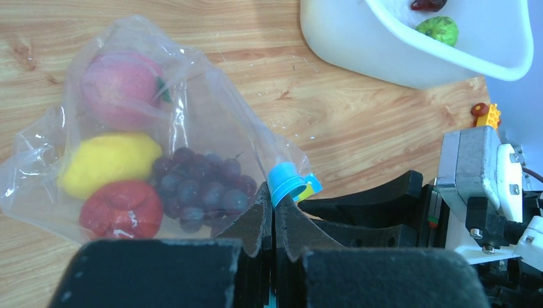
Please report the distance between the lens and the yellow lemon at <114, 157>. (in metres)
0.243
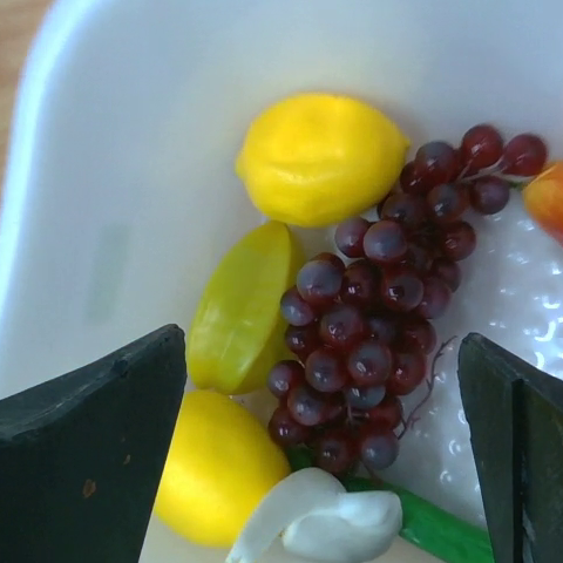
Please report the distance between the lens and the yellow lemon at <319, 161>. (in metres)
0.232
